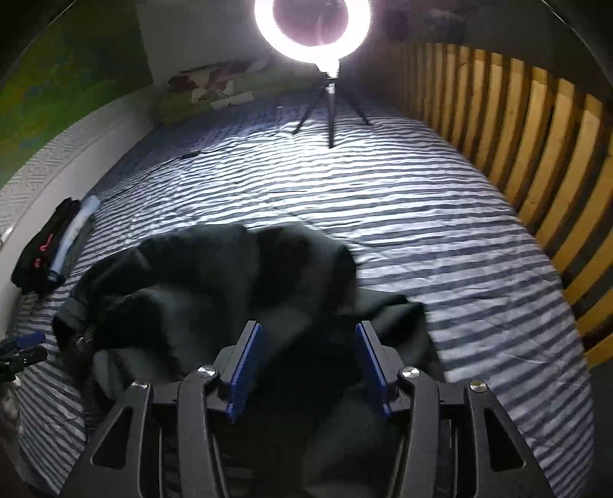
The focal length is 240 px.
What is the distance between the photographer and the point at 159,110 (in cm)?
94.0

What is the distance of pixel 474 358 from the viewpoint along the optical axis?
18.3 centimetres

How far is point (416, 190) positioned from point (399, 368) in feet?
1.133

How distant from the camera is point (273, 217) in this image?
0.346m

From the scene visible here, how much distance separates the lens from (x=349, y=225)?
0.318m

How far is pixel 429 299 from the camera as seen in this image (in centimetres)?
23.3

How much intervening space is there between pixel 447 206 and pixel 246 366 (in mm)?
358

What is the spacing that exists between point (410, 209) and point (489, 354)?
226mm

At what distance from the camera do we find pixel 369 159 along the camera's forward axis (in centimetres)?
41.8

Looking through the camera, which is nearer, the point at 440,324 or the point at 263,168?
the point at 440,324

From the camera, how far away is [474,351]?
0.615 ft

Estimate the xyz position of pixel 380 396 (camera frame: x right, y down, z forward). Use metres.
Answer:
(0.025, 0.045, 0.072)

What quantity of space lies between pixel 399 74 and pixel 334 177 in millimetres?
531

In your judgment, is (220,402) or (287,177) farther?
(287,177)

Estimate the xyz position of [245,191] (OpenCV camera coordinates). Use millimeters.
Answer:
(-111, -134, 400)

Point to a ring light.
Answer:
(312, 30)

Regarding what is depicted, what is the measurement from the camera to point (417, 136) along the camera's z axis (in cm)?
47.9

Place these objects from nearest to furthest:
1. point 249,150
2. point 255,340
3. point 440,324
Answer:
point 255,340 < point 440,324 < point 249,150
